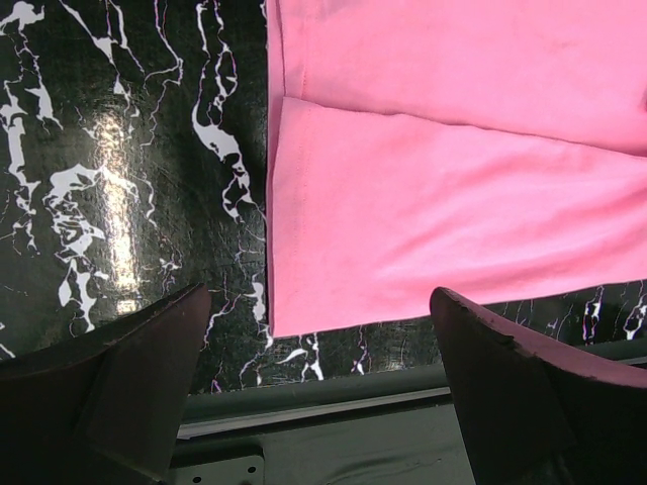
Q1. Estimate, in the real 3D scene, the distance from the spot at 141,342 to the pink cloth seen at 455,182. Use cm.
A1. 23.7

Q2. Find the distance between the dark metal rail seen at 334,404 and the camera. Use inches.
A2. 12.5

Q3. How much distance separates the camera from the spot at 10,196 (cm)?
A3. 20.6

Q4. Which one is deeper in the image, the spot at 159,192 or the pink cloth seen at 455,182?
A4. pink cloth seen at 455,182

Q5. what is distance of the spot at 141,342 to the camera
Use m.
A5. 0.095

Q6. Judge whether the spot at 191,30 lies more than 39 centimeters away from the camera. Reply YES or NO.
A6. NO

